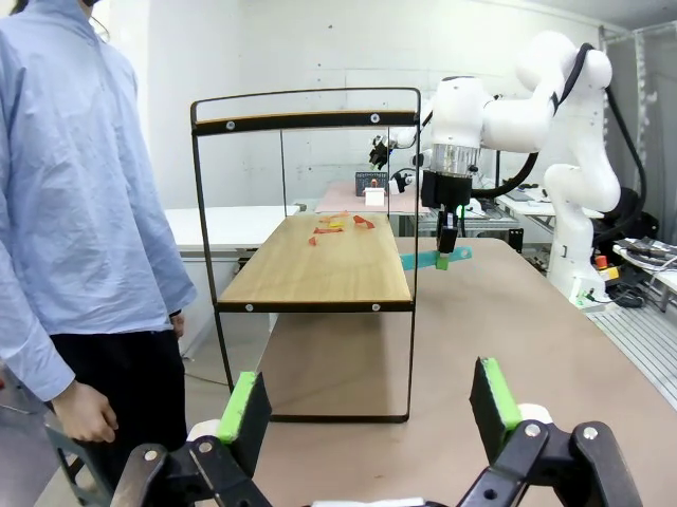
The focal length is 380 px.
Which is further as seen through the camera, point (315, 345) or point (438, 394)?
point (315, 345)

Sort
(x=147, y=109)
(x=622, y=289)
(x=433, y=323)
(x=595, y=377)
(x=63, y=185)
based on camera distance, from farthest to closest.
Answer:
(x=147, y=109)
(x=622, y=289)
(x=433, y=323)
(x=595, y=377)
(x=63, y=185)

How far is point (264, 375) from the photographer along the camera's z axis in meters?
0.516

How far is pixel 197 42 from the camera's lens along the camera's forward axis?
2.162 metres

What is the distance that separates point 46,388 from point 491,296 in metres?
0.793

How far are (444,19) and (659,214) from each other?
2768 mm

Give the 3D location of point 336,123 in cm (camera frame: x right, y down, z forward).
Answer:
(-0.2, -11.7, 31.6)

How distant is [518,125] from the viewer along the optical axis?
22.99 inches

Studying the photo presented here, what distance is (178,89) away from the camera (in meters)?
1.984

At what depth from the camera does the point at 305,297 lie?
38.1cm

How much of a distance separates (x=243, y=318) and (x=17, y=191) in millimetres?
2334

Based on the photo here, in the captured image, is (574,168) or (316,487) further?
(574,168)

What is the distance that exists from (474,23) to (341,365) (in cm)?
380.9

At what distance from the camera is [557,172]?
94.8 centimetres

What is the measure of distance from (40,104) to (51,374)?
1.140 ft

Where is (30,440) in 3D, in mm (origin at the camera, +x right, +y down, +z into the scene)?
(-1461, 860, 1229)

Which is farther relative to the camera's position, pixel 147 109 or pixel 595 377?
pixel 147 109

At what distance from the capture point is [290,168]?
357.7 cm

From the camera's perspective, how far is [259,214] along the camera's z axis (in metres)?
1.530

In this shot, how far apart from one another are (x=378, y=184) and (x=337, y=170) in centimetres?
144.4

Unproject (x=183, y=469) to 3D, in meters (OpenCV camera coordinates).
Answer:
(-0.042, 0.057, 0.088)

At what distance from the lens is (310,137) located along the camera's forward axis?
3.493 metres

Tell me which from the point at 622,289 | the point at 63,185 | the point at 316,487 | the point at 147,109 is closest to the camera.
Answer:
the point at 316,487
